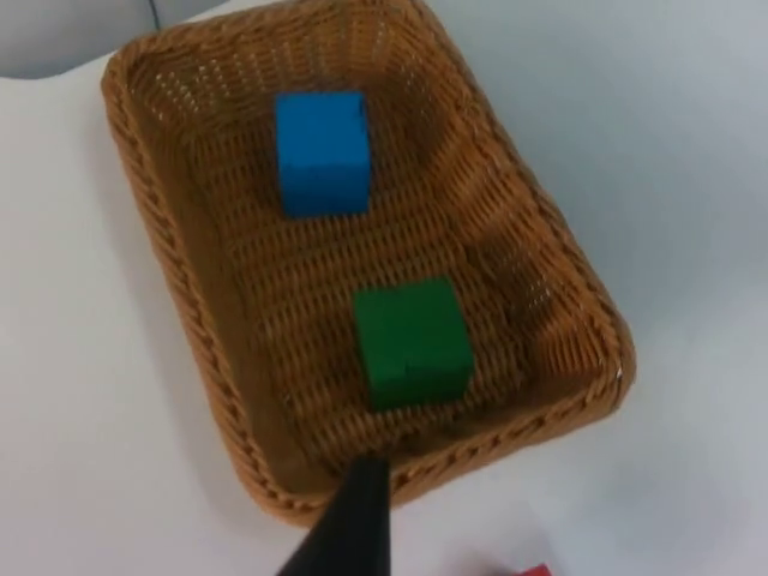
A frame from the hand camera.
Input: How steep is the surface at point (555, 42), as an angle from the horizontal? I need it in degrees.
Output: 0
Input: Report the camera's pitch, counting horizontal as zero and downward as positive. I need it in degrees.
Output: 63
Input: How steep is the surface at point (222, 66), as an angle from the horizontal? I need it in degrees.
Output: 75
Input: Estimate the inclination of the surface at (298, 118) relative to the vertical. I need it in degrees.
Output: 89
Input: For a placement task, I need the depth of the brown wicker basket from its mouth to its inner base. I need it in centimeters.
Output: 5.5
